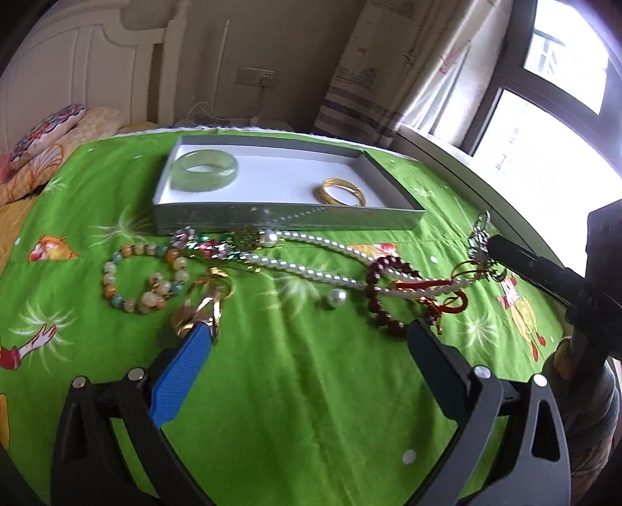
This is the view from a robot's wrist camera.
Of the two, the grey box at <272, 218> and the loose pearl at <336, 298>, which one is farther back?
The grey box

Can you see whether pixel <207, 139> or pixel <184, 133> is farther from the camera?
Pixel <184, 133>

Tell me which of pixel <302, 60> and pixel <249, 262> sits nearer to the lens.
Pixel <249, 262>

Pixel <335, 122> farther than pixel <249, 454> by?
69.4 cm

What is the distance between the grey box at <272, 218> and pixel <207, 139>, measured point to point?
17.9 cm

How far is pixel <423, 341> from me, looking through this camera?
9.3 cm

